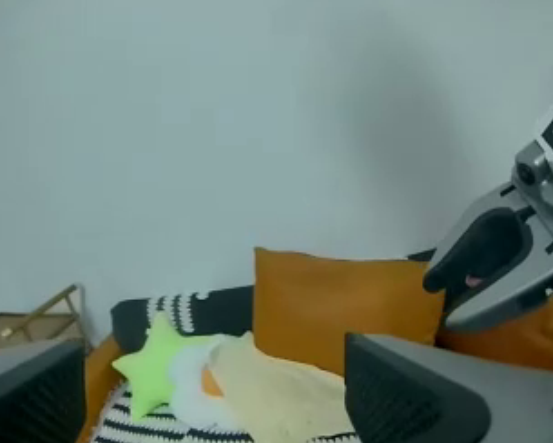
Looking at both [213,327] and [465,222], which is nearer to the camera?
[465,222]

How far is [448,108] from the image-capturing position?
0.741 meters

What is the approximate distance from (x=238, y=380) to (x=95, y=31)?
1.293 m

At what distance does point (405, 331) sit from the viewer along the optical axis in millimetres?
747

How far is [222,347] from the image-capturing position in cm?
89.4

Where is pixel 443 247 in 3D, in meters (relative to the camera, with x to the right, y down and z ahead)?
(0.154, 0.025, 0.242)

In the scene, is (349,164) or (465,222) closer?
(465,222)

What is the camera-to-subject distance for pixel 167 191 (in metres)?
0.889

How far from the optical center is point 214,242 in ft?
3.106

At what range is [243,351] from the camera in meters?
0.877

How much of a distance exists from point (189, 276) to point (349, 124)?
0.777 metres

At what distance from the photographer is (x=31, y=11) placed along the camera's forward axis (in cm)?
63.3

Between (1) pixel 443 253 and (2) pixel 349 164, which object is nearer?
(1) pixel 443 253

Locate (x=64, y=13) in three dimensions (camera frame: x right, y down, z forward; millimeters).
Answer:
(-747, -778, 651)

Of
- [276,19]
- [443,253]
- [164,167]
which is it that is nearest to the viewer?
[443,253]

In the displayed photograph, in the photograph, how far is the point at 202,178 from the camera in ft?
2.837

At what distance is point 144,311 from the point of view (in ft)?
3.361

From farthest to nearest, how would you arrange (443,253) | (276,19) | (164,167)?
(164,167) → (276,19) → (443,253)

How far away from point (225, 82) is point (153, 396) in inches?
42.21

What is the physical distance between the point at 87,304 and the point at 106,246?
0.389 meters

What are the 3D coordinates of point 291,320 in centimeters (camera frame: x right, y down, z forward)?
(4.9, 29.7, 81.1)

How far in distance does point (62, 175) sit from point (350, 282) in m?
1.146

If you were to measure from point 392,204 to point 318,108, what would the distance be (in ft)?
1.242
